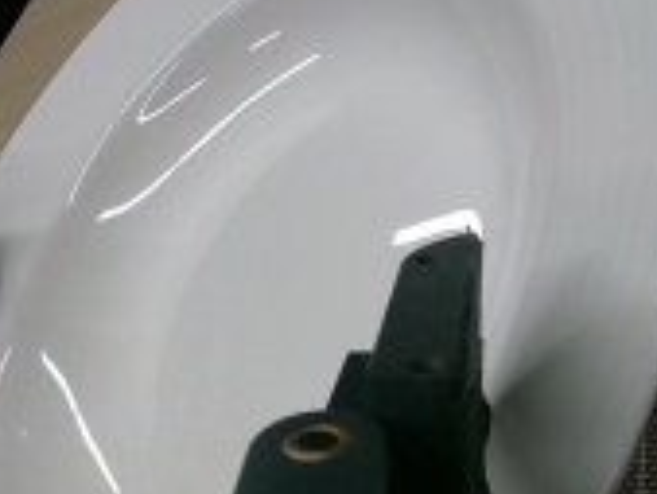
how far between point (x=17, y=250) and point (x=386, y=254)
Measure in cm. Answer in JSON. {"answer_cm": 10.7}
Which is the more distant of point (x=21, y=169) and point (x=9, y=103)? Answer in JSON. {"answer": "point (x=9, y=103)"}
What distance is point (x=491, y=56) from the camera at (cm)? Answer in JSON. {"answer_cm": 16.5}
how far away is point (x=398, y=99) from point (x=491, y=56)
Measure in cm. Answer in JSON. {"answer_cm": 3.2}
So how far away from us is point (x=386, y=254) in this picture (cm)? Answer in JSON. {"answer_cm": 18.0}
